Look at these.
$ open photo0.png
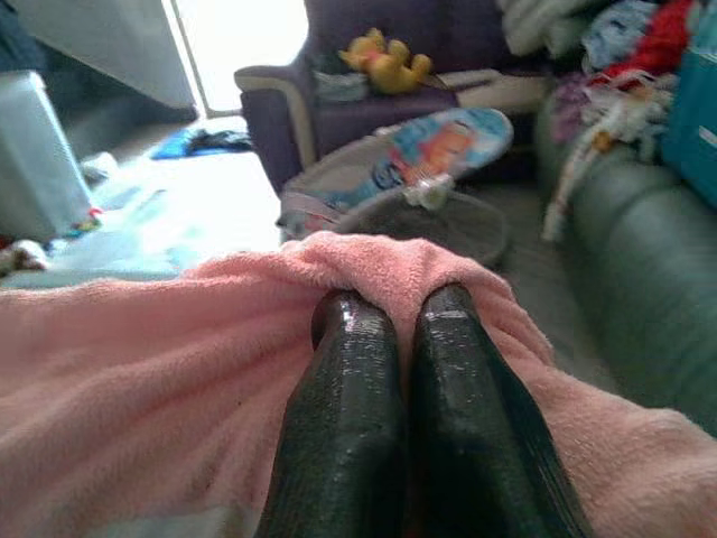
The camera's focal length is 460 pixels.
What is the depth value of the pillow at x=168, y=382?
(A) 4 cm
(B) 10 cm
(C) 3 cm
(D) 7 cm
(B) 10 cm
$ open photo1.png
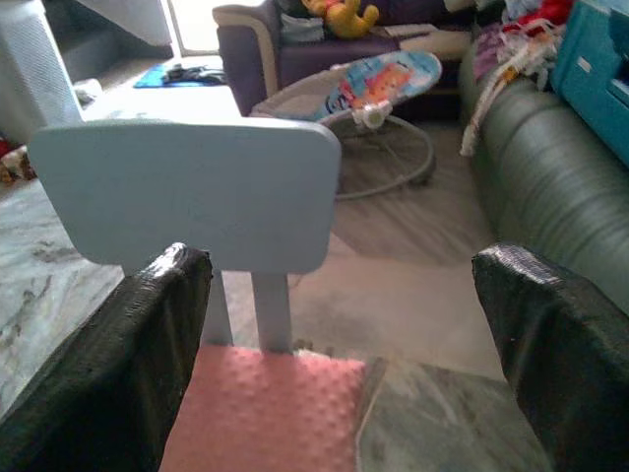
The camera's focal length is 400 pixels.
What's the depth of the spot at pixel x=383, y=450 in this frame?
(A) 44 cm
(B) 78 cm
(B) 78 cm
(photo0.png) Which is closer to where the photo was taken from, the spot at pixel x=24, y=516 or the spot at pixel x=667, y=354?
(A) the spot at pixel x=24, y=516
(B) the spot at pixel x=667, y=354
(A) the spot at pixel x=24, y=516
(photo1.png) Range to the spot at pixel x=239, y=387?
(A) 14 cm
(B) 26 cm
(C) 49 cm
(C) 49 cm
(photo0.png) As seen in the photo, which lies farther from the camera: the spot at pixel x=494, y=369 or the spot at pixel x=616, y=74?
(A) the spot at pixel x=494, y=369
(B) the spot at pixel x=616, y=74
(B) the spot at pixel x=616, y=74
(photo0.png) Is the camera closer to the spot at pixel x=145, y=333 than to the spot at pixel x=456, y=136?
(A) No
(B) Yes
(B) Yes
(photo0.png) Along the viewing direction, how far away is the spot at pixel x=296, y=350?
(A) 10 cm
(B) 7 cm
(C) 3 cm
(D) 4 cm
(A) 10 cm
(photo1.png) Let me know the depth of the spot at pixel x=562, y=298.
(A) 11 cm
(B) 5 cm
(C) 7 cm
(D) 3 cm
(C) 7 cm
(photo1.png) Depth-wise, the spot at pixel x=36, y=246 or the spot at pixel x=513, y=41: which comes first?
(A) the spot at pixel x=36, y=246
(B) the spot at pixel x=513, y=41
(B) the spot at pixel x=513, y=41
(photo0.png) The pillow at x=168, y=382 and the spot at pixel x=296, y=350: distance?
3 cm
